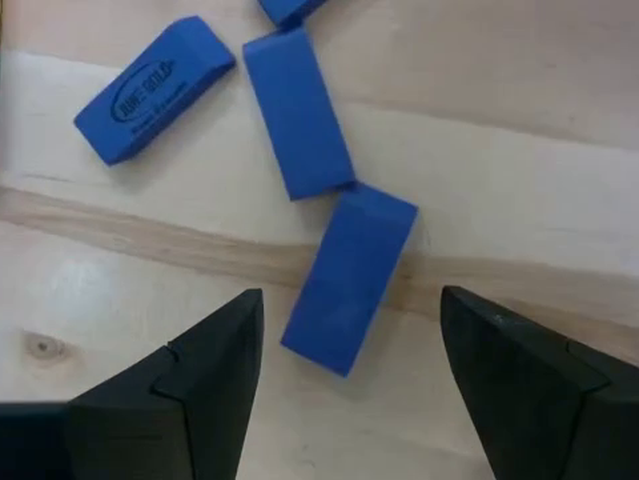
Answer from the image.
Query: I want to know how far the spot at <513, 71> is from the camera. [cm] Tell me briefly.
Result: The depth is 11.7 centimetres.
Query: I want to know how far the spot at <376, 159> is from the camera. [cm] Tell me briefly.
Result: The depth is 12.3 centimetres.
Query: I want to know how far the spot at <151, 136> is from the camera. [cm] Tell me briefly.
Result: The depth is 13.2 centimetres.
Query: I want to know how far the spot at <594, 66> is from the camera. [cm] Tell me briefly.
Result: The depth is 11.4 centimetres.
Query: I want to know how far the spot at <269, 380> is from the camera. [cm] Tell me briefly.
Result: The depth is 12.7 centimetres.
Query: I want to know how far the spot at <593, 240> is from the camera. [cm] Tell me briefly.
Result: The depth is 11.4 centimetres.
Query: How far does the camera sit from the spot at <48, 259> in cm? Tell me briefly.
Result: About 14.0 centimetres.
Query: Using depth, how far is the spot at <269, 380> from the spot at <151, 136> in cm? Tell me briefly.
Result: About 8.2 centimetres.
